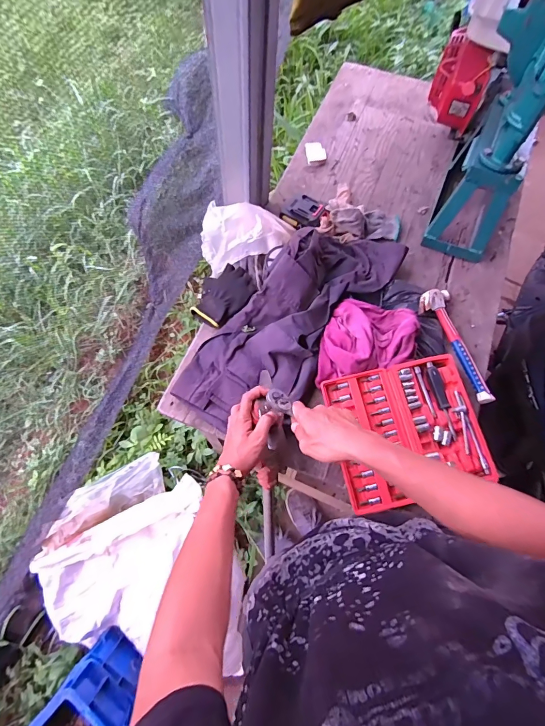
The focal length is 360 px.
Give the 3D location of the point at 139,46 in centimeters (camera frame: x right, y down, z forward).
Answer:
(-69.2, -164.9, 189.2)

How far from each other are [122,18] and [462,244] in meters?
2.371

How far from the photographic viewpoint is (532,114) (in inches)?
21.89

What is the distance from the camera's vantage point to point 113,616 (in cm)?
110.7

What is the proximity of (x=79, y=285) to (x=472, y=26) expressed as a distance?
1.363 metres

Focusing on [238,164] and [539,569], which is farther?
[238,164]

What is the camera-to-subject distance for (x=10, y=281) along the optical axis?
1.348 metres

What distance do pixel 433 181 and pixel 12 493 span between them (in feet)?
5.111

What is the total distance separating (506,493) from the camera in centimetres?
37.3

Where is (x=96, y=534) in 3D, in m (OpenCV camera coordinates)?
(-0.540, 0.528, 1.116)

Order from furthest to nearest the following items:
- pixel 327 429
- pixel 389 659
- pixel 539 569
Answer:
1. pixel 327 429
2. pixel 539 569
3. pixel 389 659

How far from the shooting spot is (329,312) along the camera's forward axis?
722 millimetres

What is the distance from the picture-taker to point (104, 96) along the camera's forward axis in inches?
62.23

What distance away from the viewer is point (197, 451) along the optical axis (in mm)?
1065

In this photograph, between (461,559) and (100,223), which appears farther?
(100,223)

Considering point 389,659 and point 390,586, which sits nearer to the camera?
point 389,659

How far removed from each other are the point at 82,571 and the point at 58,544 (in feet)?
0.367

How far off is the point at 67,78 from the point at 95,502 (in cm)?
182.9

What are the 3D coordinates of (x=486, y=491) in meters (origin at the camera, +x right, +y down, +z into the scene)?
(0.225, 0.135, 0.383)

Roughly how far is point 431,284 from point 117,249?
1273 mm

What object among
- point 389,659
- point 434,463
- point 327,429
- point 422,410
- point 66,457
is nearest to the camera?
point 389,659

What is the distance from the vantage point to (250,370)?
707 mm

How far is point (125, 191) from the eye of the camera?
4.668 ft
